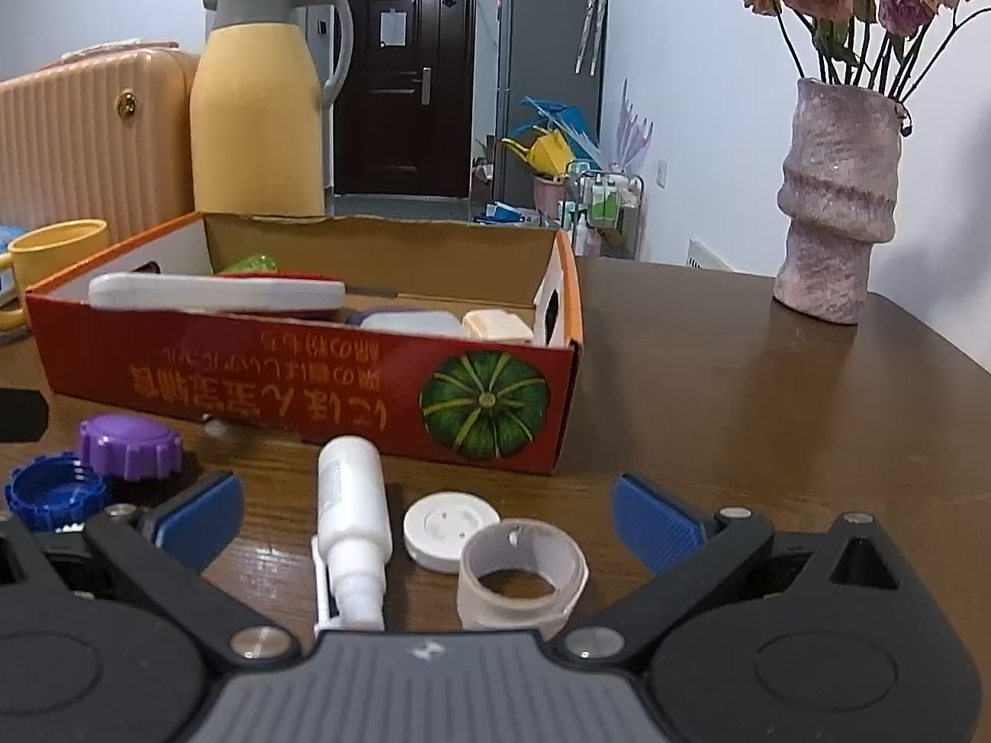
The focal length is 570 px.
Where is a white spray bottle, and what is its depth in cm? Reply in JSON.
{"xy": [352, 516], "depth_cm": 20.3}
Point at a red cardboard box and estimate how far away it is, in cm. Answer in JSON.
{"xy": [307, 379], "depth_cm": 26.8}
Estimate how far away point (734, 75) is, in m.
1.121
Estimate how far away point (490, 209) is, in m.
2.951
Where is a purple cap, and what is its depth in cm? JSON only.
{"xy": [129, 445], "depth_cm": 22.6}
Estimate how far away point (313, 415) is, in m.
0.278
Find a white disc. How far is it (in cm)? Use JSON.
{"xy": [451, 528], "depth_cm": 22.3}
